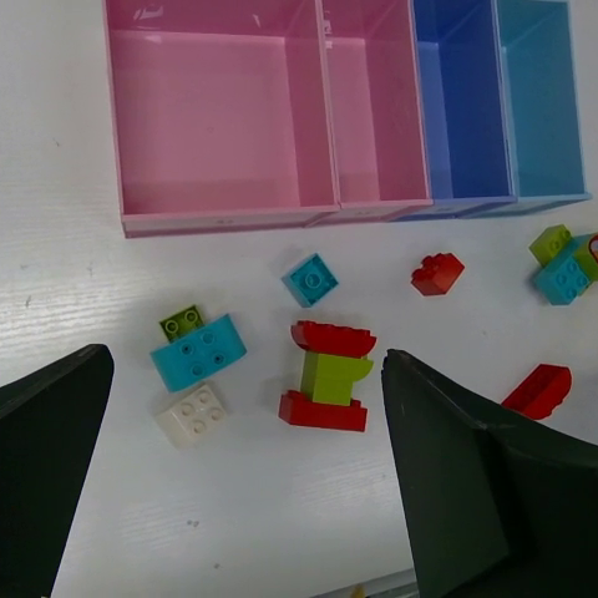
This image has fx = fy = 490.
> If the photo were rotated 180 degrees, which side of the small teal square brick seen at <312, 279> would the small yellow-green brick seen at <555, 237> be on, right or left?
left
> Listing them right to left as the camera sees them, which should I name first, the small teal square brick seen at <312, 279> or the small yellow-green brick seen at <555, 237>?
the small yellow-green brick
